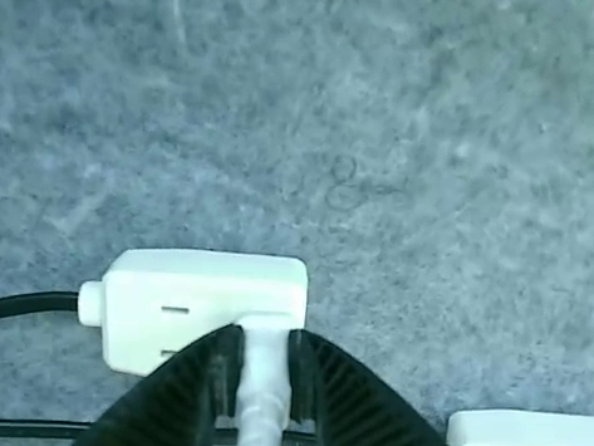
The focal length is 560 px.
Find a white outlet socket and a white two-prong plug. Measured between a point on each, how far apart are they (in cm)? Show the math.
White outlet socket: at (202, 299), depth ≈ 13.9 cm
White two-prong plug: at (263, 422), depth ≈ 11.2 cm
Difference in the image plane ≈ 2.7 cm
Depth difference = 13.9 − 11.2 = 2.7 cm
Distance = √(difference in the image plane² + depth difference²) = √(2.7² + 2.7²) = 3.8 cm
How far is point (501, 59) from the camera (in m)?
0.137
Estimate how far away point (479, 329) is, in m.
0.163
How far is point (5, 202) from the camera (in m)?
0.141
